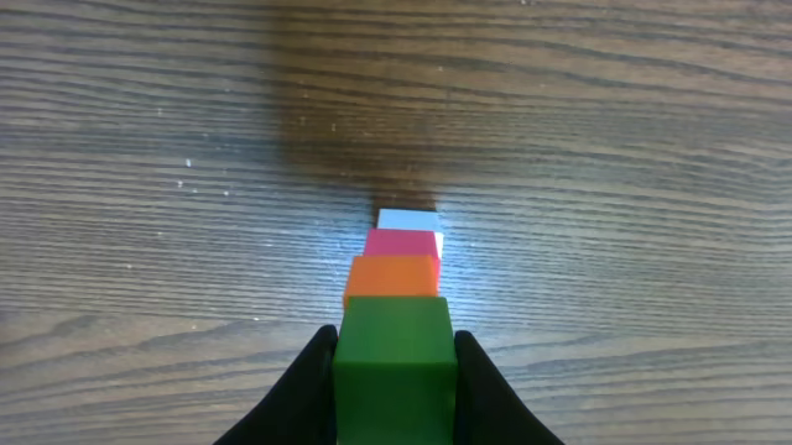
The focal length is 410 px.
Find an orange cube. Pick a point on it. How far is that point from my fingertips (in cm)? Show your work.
Where the fingertips would meet: pixel (395, 351), depth ~ 9.9 cm
Orange cube: pixel (386, 276), depth ~ 11.6 cm
Ahead = object depth - fingertip depth = 11.6 - 9.9 = 1.7 cm
Right of the fingertips ~ -0.3 cm
Down from the fingertips ~ -1.6 cm
Distance = sqrt(ahead**2 + right**2 + down**2) = sqrt(1.7**2 + (-0.3)**2 + (-1.6)**2) = 2.4 cm
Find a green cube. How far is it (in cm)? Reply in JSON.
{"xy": [394, 362], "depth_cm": 8.0}
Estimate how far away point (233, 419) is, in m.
0.225
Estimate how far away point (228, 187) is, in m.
0.179
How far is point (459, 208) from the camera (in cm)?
18.2
